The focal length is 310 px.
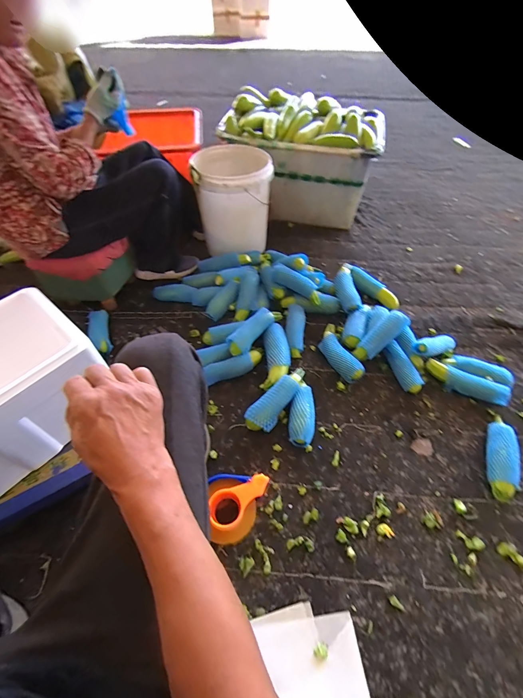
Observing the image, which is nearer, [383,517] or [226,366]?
[383,517]

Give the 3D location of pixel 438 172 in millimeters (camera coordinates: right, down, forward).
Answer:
(1106, -1098, 1939)

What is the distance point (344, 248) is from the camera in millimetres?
1491

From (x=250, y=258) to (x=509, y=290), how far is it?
1077 millimetres

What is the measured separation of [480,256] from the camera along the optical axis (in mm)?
1407

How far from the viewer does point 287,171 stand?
1375 mm

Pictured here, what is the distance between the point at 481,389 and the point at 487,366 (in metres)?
0.113

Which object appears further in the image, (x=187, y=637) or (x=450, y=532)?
(x=450, y=532)

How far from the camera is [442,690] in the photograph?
1.941 feet

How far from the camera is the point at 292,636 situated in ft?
2.099

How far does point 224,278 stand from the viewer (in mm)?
1232

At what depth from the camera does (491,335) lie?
112.7cm

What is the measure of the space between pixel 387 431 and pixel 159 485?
2.500ft

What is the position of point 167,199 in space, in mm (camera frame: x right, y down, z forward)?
(-318, -502, 1044)

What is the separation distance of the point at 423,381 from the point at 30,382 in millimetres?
1031

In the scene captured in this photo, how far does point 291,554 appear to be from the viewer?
72.6 cm

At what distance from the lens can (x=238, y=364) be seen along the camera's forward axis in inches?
40.34

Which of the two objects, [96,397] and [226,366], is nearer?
[96,397]

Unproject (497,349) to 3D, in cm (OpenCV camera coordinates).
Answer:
(83.2, 0.4, 109.3)

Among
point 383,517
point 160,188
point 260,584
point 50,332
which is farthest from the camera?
point 160,188

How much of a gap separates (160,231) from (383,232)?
42.21 inches

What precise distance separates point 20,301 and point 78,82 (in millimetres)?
1593

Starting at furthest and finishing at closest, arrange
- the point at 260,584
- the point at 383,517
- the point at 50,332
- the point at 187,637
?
1. the point at 50,332
2. the point at 383,517
3. the point at 260,584
4. the point at 187,637
